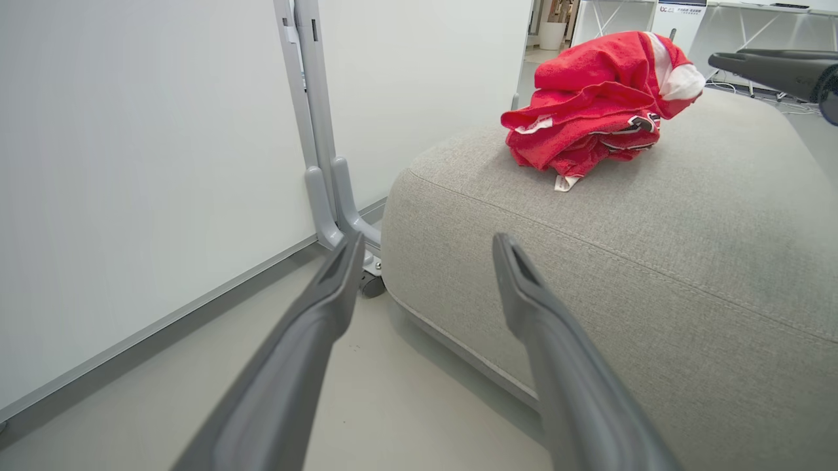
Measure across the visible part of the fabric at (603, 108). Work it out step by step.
Physical span ≈ 14.4 cm
Opposite edges: (567, 49), (633, 157)
Span in the image = √((633 - 567)² + (157 - 49)²) = 127 px
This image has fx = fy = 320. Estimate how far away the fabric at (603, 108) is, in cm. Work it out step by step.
Depth = focal length · physical span / span in the image = 320 · 14.4 / 127 = 36.3 cm
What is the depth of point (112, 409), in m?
0.464
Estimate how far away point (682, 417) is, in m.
0.278
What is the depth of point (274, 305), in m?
0.645
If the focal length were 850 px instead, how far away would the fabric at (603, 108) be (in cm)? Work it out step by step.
Depth = focal length · physical span / span in the image = 850 · 14.4 / 127 = 96.4 cm
